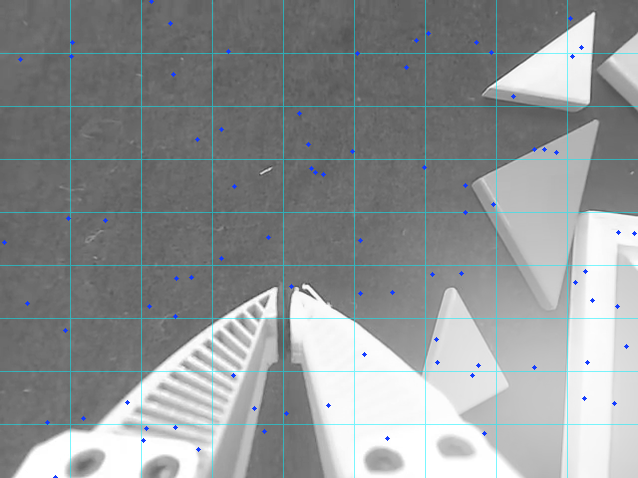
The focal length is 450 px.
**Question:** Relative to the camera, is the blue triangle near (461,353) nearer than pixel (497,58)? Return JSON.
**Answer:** {"estimate": true}

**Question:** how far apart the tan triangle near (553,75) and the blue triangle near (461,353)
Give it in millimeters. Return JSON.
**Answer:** {"estimate_mm": 100}

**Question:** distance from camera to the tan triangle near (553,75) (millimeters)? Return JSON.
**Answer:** {"estimate_mm": 156}

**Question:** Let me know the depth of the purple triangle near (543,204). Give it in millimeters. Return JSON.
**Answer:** {"estimate_mm": 148}

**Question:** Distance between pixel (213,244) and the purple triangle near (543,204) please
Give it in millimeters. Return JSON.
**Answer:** {"estimate_mm": 109}

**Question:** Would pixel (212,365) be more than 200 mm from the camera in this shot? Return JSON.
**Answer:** {"estimate": false}

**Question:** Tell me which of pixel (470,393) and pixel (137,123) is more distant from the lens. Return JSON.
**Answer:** {"estimate": "pixel (137,123)"}

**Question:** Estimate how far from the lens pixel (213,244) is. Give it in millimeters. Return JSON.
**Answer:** {"estimate_mm": 153}

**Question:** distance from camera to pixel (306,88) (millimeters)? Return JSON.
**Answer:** {"estimate_mm": 162}

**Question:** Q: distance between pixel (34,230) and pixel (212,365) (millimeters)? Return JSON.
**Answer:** {"estimate_mm": 93}

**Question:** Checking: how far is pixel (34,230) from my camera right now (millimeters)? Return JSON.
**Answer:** {"estimate_mm": 153}

